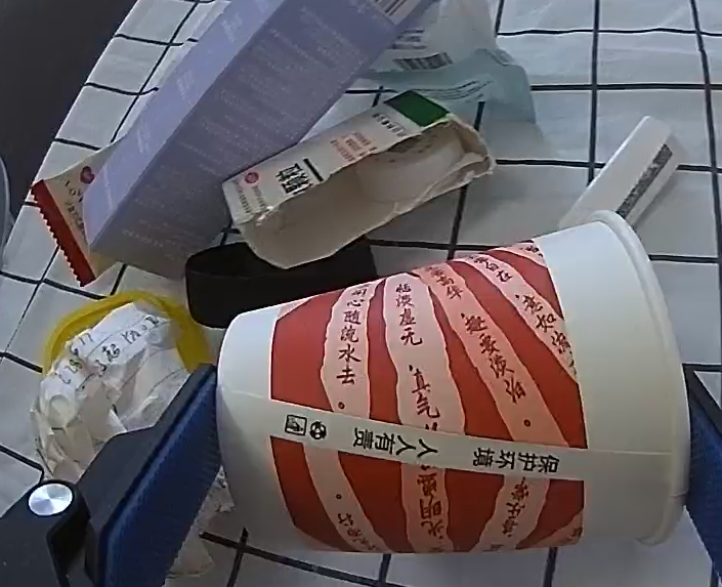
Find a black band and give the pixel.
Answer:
(230, 285)

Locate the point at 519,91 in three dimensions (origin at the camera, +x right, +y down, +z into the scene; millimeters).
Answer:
(58, -75, 220)

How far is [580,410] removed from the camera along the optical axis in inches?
3.74

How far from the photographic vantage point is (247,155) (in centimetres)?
21.5

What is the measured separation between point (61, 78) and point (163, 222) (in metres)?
0.470

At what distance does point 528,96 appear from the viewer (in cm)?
22.2

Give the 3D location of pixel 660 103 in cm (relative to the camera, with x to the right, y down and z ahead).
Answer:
(11.6, -7.2, 21.7)

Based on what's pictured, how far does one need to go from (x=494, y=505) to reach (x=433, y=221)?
13.9cm

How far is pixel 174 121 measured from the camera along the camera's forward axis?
7.74 inches

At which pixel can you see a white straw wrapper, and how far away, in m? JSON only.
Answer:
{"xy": [624, 178], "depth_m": 0.194}

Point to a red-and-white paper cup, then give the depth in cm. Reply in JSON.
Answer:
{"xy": [455, 403], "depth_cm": 10.0}

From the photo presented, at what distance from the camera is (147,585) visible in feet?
0.261

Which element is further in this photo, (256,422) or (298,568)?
(298,568)

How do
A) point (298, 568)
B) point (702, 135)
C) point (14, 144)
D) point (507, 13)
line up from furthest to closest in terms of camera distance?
point (14, 144), point (507, 13), point (702, 135), point (298, 568)

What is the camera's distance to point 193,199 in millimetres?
219

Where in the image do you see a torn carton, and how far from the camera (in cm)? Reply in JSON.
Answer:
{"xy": [352, 189], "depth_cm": 20.0}

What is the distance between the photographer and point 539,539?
106mm

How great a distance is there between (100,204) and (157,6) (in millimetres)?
192

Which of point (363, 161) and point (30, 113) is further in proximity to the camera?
point (30, 113)

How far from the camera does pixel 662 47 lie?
227mm
